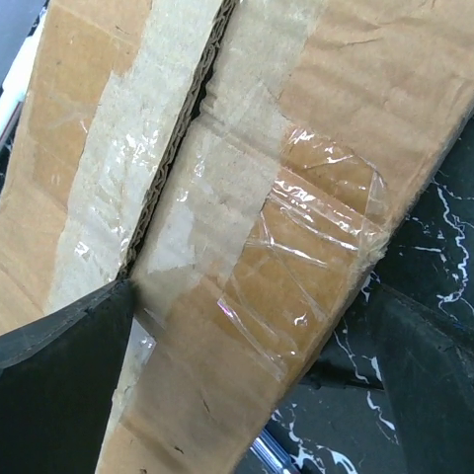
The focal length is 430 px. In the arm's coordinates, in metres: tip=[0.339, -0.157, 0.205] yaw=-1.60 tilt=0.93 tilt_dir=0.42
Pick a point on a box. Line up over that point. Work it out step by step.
Box: pixel (349, 81)
Going straight down, the gripper lands at: (249, 291)
Error right in the picture ~ 0.042 m
Error up in the picture ~ 0.061 m
Picture right, in the arm's axes = (cos(yaw), sin(yaw)) = (cos(-1.60), sin(-1.60)) = (-0.029, -1.000)
Picture up, in the arm's axes = (-sin(yaw), cos(yaw)) = (1.000, -0.029)
Move = error right * picture right + error up * picture up = 0.042 * (-0.029, -1.000) + 0.061 * (1.000, -0.029) = (0.060, -0.044) m
Goal = tip + move = (0.339, -0.157) + (0.060, -0.044) = (0.399, -0.201) m
Distance to move = sqrt(0.060**2 + (-0.044)**2) = 0.074 m
Already lined up (within 0.02 m)? 0.074 >= 0.02, so no
